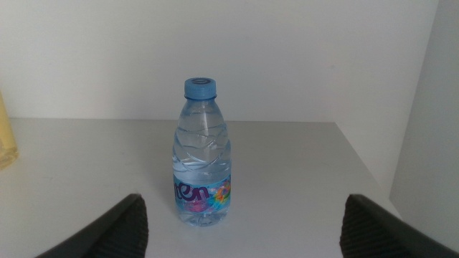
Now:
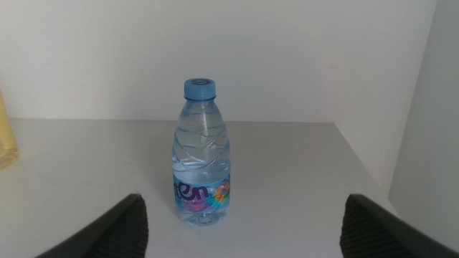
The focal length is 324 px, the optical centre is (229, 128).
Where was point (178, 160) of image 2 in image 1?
[178, 160]
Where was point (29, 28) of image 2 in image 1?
[29, 27]
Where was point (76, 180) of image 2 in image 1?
[76, 180]
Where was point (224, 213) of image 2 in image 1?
[224, 214]
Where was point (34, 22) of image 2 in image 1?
[34, 21]
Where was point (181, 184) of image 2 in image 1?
[181, 184]
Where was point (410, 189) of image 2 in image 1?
[411, 189]
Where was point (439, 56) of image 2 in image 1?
[441, 56]
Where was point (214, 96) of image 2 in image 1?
[214, 95]
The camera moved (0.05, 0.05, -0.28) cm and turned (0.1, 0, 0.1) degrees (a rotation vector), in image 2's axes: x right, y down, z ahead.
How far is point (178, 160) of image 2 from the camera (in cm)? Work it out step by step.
Same point in image 1: (178, 160)
Lens distortion: small
Without the rotation = (178, 160) rotated by (-0.1, 0, -0.1) degrees = (178, 161)
Shift in y = 161 - 160 = 1 px, too small to triangulate
Depth by eye: about 34.2 cm
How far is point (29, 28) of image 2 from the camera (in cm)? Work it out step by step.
Same point in image 1: (29, 27)
Lens distortion: small
Without the rotation = (29, 27) rotated by (-0.1, 0, -0.1) degrees = (29, 28)
Shift in x = 29 - 29 = 0 px, too small to triangulate
Depth by eye: about 58.7 cm
